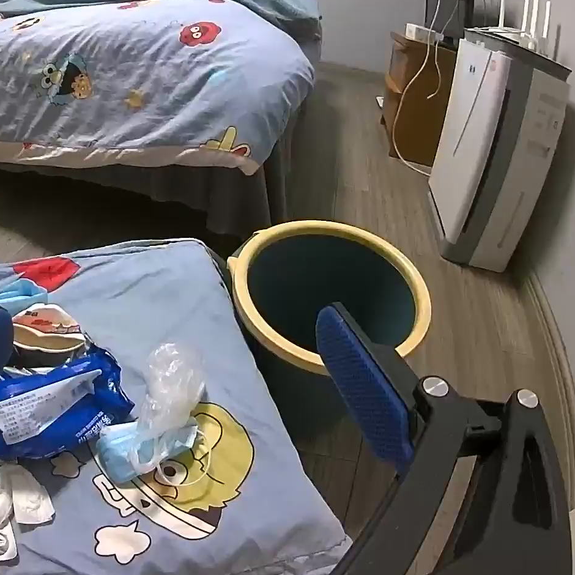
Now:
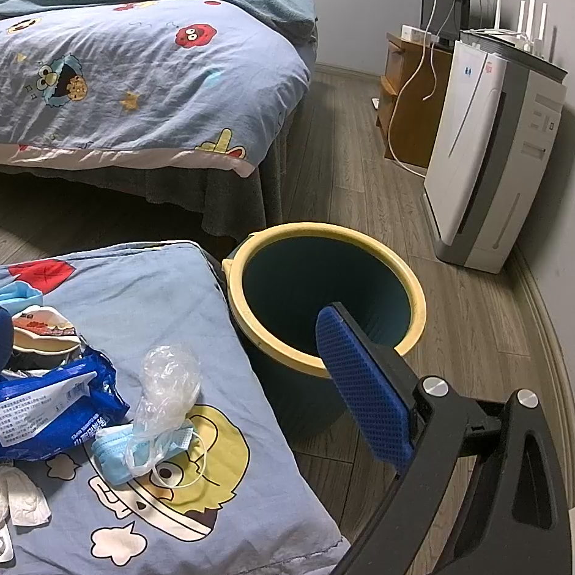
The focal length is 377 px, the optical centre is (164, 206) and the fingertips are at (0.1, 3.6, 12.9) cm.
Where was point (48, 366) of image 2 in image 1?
[53, 363]
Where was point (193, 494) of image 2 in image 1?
[197, 492]
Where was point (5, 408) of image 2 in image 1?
[10, 405]
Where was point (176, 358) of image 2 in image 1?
[181, 356]
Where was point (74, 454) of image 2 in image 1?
[78, 452]
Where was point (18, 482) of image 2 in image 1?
[22, 480]
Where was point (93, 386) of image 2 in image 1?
[98, 384]
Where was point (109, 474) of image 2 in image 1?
[114, 472]
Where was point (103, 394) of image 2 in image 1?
[107, 392]
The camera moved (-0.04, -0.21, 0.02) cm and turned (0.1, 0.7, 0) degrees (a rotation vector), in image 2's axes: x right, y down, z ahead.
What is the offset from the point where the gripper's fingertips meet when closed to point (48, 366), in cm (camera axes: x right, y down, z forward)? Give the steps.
Same point in image 1: (53, 363)
Lens distortion: too large to triangulate
Estimated depth ≈ 32.8 cm
Right of the camera ≈ -11.2 cm
Down from the camera ≈ 15.5 cm
Offset = (right, down, depth) − fingertips = (-11.2, 15.5, 32.8) − (0.1, 3.6, 12.9) = (-11.3, 11.9, 19.9) cm
If I closed now, would that point be between the fingertips? no
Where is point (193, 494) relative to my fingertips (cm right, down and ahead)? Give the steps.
Same point in image 1: (197, 492)
Lens distortion: too large to triangulate
Estimated depth ≈ 24.7 cm
Right of the camera ≈ 2.4 cm
Down from the camera ≈ 24.2 cm
Offset = (right, down, depth) − fingertips = (2.4, 24.2, 24.7) − (0.1, 3.6, 12.9) = (2.3, 20.6, 11.8) cm
If I closed now, would that point be between the fingertips? no
